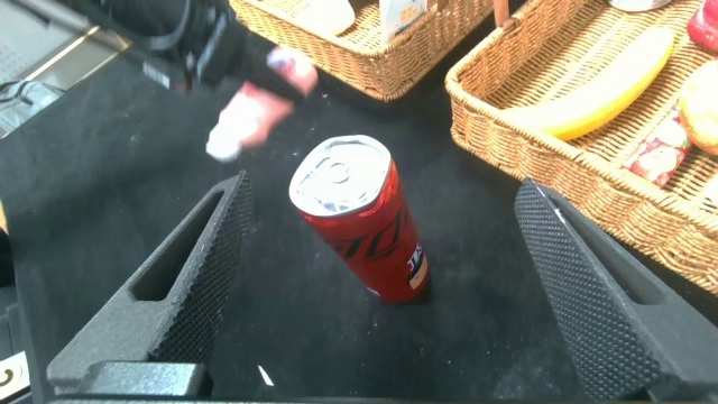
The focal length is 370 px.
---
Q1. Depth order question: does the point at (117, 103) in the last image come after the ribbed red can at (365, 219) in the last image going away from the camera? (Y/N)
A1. Y.

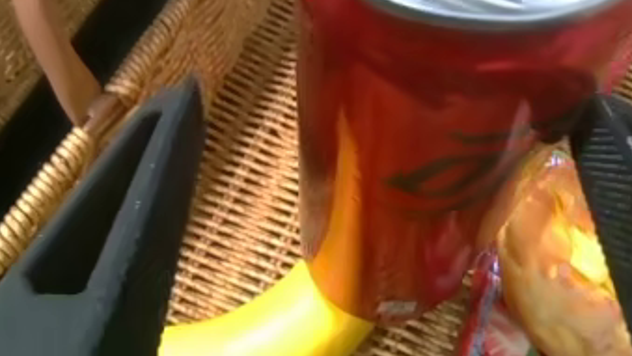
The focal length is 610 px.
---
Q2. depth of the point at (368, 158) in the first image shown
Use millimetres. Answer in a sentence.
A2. The point at (368, 158) in the first image shown has a depth from the camera of 195 millimetres.

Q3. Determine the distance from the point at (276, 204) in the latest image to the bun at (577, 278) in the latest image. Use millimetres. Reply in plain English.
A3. Straight-line distance, the point at (276, 204) in the latest image to the bun at (577, 278) in the latest image: 126 millimetres.

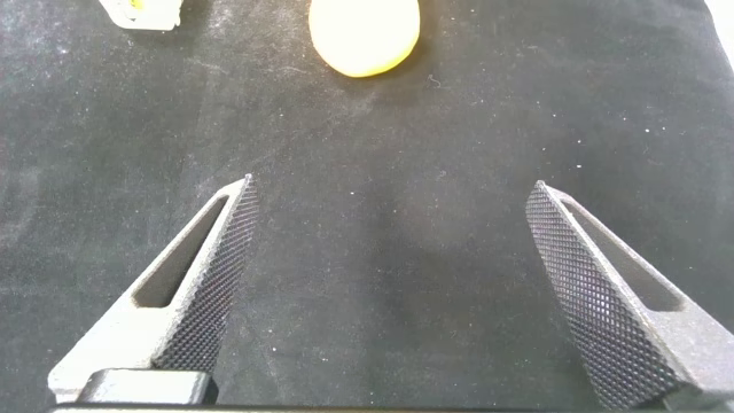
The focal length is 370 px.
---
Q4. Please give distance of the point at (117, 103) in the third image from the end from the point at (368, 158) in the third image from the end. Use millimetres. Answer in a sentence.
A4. From the point at (117, 103) in the third image from the end to the point at (368, 158) in the third image from the end it is 592 millimetres.

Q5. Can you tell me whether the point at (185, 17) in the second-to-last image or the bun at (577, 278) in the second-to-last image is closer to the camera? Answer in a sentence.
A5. Of the bun at (577, 278) in the second-to-last image and the point at (185, 17) in the second-to-last image, the one nearer the lens is the bun at (577, 278) in the second-to-last image.

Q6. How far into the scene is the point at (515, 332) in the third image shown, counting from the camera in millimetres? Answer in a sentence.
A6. The point at (515, 332) in the third image shown has a depth from the camera of 282 millimetres.

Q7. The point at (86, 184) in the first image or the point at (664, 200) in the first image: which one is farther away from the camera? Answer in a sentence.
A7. Between the point at (86, 184) in the first image and the point at (664, 200) in the first image, the greater distance from the camera belongs to the point at (86, 184) in the first image.

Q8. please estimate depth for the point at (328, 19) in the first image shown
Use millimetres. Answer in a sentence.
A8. Measured from the camera, the point at (328, 19) in the first image shown is 497 millimetres away.

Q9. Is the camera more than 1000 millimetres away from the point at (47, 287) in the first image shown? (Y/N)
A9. N.

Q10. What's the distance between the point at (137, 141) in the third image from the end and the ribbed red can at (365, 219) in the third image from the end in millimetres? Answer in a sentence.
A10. The straight-line distance between the point at (137, 141) in the third image from the end and the ribbed red can at (365, 219) in the third image from the end is 477 millimetres.

